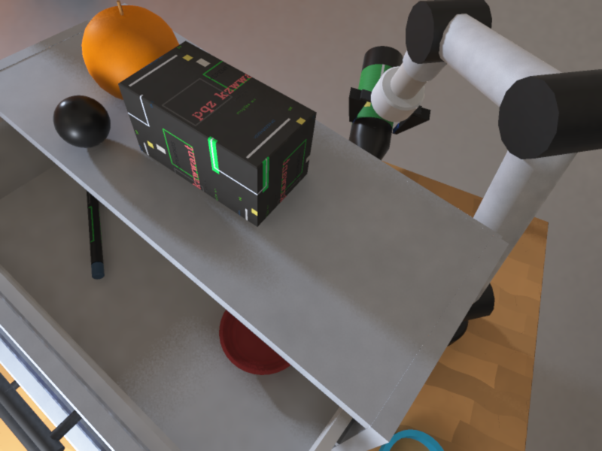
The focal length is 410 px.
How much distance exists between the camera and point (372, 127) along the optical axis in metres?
0.731

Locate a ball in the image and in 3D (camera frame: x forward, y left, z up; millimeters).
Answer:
[81, 121], at (306, 162, 77)

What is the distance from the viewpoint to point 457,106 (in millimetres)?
2011

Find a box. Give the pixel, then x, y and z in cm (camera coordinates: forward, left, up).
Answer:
(220, 129), at (26.7, 5.2, 6.2)

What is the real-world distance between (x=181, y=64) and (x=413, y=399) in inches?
10.78

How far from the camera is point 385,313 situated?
280 mm

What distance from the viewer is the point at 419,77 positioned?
1.849 ft

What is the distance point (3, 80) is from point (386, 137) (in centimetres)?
55.7

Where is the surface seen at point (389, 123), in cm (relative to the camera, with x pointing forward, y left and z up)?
(74.6, -15.9, 18.3)

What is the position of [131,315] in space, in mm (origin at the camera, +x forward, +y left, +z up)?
(377, 154, -82)

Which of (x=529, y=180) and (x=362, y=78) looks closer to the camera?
(x=529, y=180)

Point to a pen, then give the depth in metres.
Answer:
[95, 237], 0.404 metres

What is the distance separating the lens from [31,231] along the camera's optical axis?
414 millimetres

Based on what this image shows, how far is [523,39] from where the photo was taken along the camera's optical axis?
237.8 centimetres

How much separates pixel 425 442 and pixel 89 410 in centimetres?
45.8

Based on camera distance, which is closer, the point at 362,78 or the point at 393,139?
the point at 362,78

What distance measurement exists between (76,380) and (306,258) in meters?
0.165

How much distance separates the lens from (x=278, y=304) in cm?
27.7

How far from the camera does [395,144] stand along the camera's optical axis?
6.019ft

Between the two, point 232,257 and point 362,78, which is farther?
point 362,78
